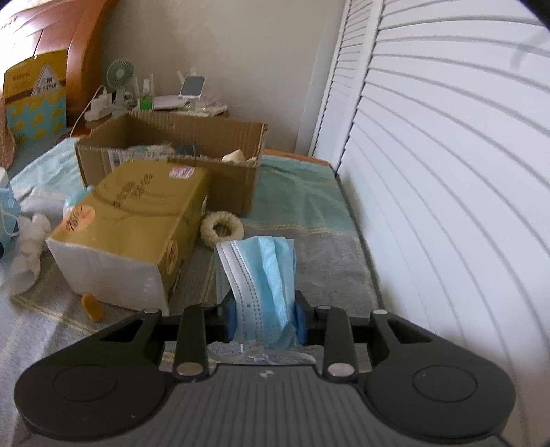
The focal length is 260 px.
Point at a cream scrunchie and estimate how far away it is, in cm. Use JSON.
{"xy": [220, 218], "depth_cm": 25.0}
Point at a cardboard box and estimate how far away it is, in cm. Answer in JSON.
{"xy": [121, 247], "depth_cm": 14.0}
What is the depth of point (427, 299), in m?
0.162
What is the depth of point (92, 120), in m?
0.665
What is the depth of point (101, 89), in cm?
69.1
